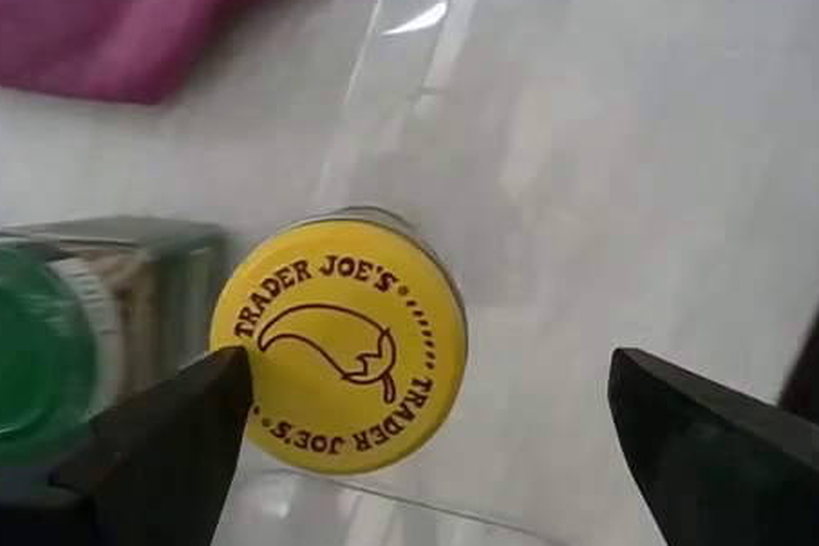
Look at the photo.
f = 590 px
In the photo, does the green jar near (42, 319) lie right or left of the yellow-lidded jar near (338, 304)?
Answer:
left
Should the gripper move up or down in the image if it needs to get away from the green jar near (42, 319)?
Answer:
down
